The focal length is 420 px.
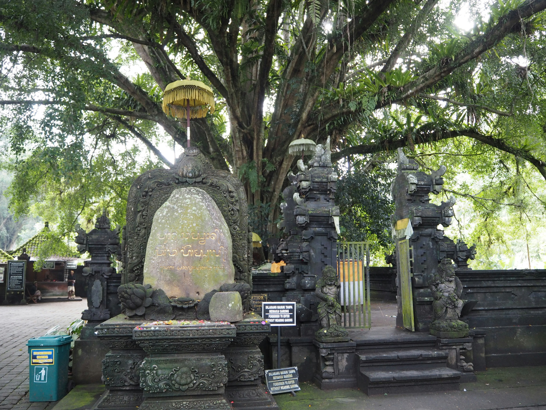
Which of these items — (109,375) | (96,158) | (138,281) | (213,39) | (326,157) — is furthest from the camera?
(96,158)

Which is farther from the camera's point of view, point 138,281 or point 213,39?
point 213,39

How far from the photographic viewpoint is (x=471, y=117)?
11.6 metres

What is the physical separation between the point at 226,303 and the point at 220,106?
11.6 meters

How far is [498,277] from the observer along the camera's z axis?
7551mm

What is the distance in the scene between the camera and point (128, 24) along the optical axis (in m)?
9.58

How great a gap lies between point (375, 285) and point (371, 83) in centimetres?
614

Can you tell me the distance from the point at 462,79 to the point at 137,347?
10.2 meters

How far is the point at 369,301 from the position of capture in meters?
7.12

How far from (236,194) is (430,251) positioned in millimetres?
3615

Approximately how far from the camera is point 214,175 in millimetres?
6160

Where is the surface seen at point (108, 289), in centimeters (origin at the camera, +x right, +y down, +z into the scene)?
(-248, 126, 638)

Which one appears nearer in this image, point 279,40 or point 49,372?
point 49,372

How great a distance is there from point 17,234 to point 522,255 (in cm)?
4948

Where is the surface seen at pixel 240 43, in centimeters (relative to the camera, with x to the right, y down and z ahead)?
(-95, -470, 1236)

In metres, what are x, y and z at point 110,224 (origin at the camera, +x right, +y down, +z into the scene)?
(-2.83, 0.34, 7.38)

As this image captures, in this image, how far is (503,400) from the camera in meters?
5.59

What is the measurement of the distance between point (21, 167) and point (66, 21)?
586 cm

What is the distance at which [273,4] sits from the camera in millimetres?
9367

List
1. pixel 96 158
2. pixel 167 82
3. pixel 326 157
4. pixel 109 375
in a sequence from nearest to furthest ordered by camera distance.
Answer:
1. pixel 109 375
2. pixel 326 157
3. pixel 167 82
4. pixel 96 158

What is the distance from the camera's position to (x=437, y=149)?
48.9 ft

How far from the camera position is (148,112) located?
40.3ft

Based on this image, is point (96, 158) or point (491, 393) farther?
point (96, 158)
